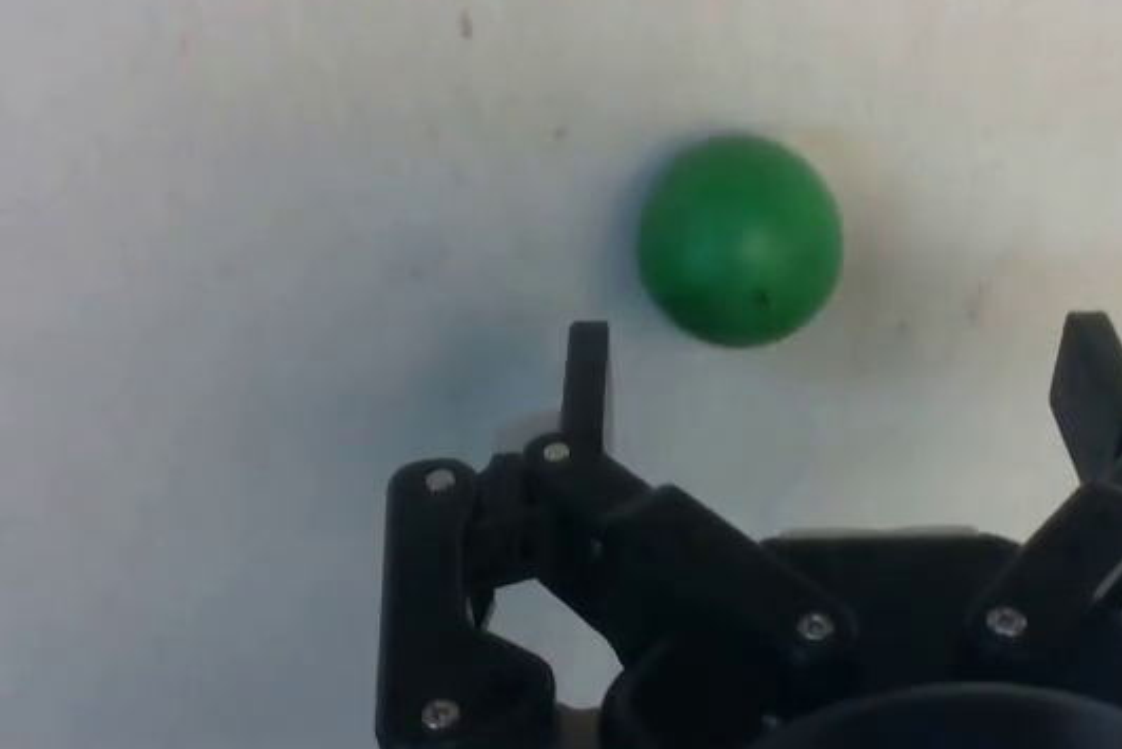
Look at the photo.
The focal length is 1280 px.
The camera is separated from the ball seen at (741, 235) by 267 millimetres.
A grasp on the ball seen at (741, 235) requires a jaw opening of about 44 millimetres.
